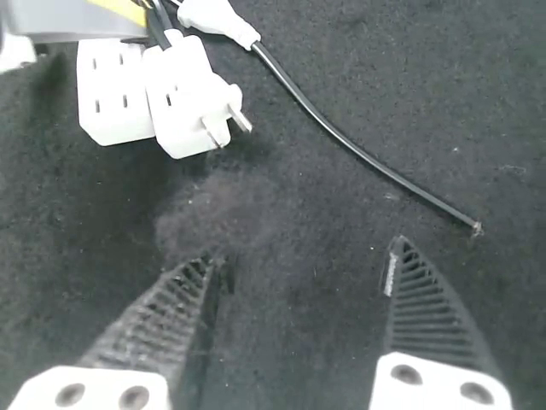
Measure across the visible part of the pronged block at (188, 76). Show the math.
True size ≈ 5.6 cm
Edge pixels: (176, 32), (208, 151)
Size in the image = √((208 - 176)² + (151 - 32)²) = 123 px
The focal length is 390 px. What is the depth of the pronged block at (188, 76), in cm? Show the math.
Depth = focal length · true size / size in the image = 390 · 5.6 / 123 = 17.8 cm
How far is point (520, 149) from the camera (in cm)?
16.8
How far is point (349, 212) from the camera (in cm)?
17.0
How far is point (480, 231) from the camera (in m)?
0.163
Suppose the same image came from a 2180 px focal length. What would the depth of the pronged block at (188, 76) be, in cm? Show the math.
Depth = focal length · true size / size in the image = 2180 · 5.6 / 123 = 99.3 cm
